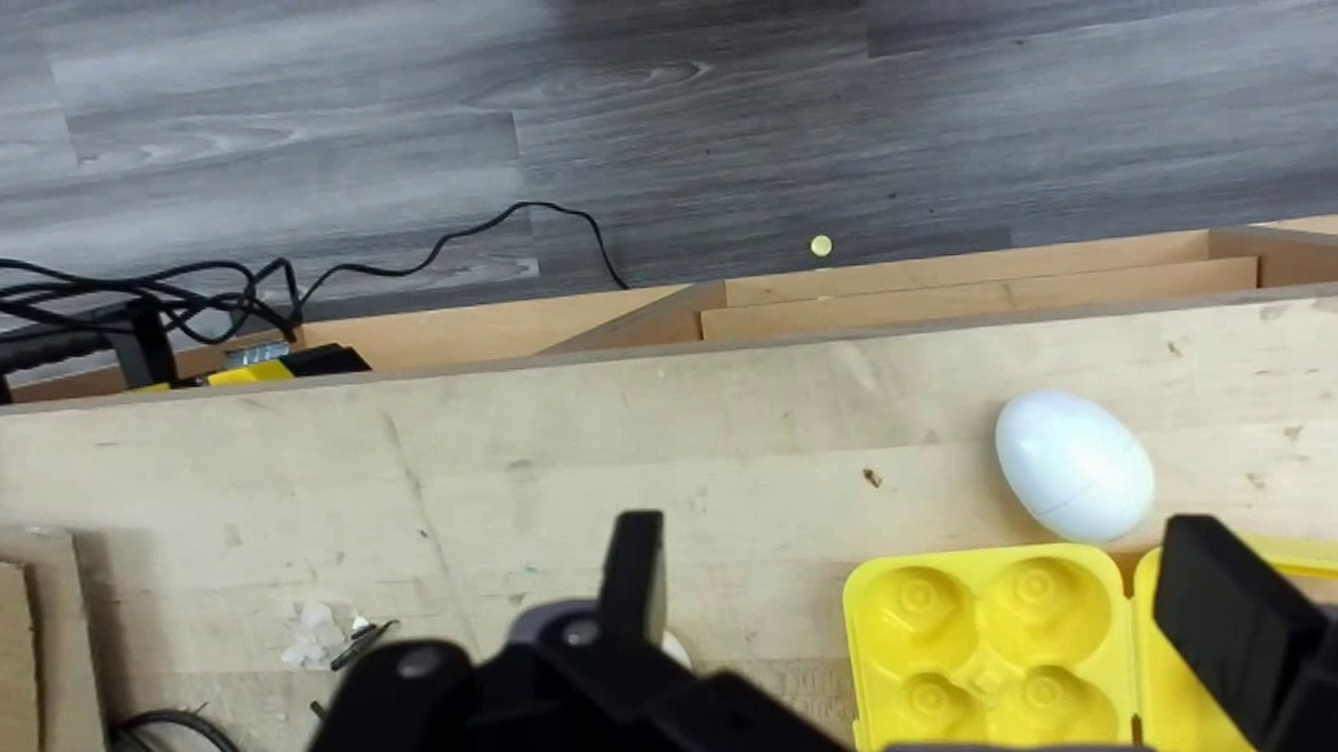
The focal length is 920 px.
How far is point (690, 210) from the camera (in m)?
1.31
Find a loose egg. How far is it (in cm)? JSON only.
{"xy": [1074, 467], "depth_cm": 31.6}
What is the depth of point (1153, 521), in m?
0.36
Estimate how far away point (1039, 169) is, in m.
1.21
